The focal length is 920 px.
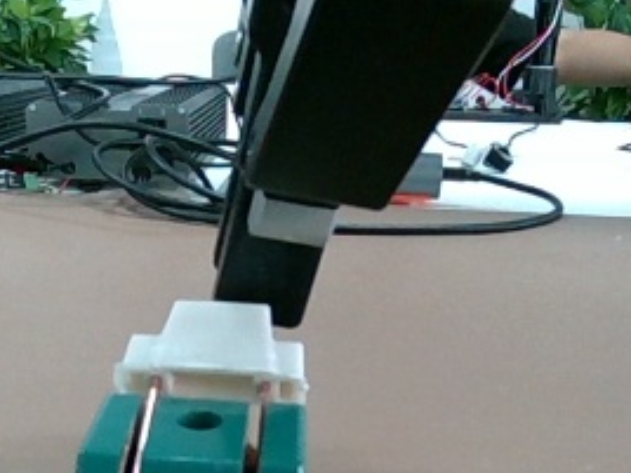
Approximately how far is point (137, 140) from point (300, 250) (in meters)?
0.452

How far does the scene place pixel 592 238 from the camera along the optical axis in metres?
0.552

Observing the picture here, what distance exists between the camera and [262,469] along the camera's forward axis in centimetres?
15.7

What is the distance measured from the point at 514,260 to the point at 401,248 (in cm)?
6.0

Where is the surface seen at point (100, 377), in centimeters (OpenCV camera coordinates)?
(-7.6, 5.0, 31.5)

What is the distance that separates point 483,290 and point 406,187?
23.2cm

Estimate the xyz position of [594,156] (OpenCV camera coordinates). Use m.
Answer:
(0.274, -0.075, 0.949)

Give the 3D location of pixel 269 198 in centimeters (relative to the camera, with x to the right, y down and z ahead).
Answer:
(-1.0, -0.7, 19.8)

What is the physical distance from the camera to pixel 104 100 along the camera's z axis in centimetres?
69.3

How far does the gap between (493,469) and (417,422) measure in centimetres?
3.5

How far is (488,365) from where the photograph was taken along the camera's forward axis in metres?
0.343

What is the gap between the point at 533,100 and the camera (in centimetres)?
126.1

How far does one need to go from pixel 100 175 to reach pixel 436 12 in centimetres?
51.0

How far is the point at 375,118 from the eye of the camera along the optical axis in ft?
0.570

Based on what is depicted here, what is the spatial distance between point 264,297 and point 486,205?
428 mm

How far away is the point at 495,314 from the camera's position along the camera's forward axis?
1.326ft

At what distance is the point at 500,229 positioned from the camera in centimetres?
55.5

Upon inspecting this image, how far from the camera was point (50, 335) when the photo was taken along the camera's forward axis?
1.158 feet
